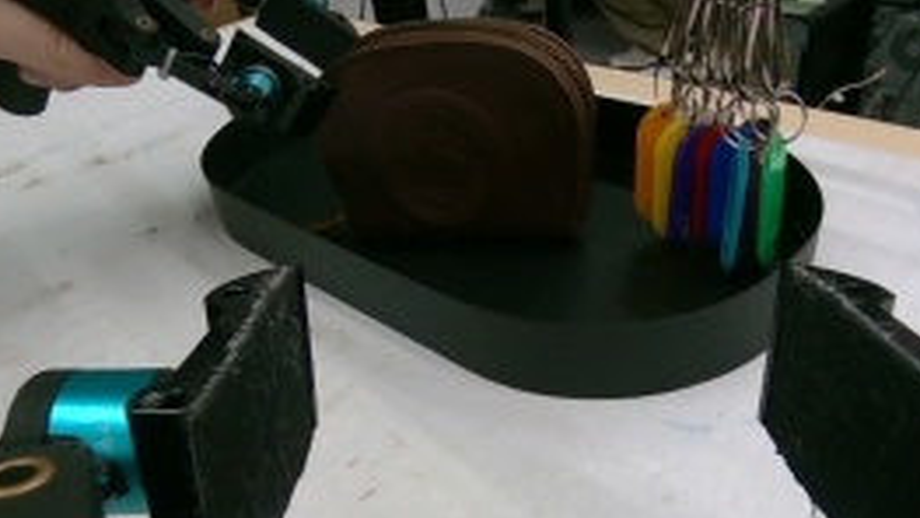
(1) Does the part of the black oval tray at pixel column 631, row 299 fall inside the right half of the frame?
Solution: Yes
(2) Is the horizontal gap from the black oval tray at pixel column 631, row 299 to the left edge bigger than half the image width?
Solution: Yes
